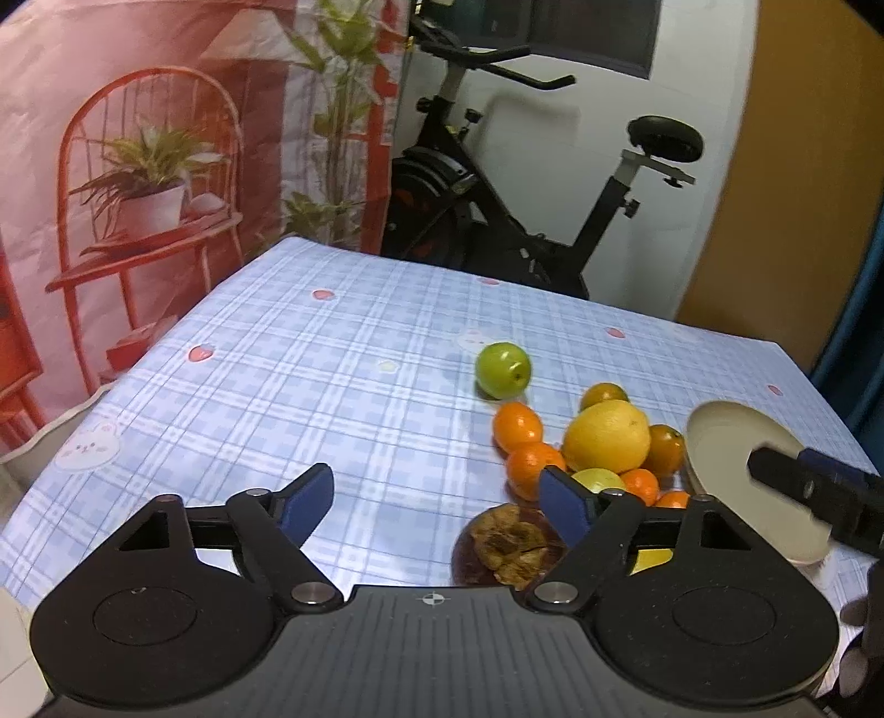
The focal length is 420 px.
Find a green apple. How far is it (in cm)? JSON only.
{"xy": [503, 369], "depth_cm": 32.6}
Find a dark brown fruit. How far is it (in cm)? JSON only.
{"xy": [505, 544], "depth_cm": 17.6}
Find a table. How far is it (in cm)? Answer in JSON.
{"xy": [309, 387], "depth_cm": 32.8}
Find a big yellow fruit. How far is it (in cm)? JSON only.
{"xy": [606, 437], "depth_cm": 25.8}
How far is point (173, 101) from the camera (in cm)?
53.6
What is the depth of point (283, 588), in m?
0.060
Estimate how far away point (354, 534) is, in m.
0.229
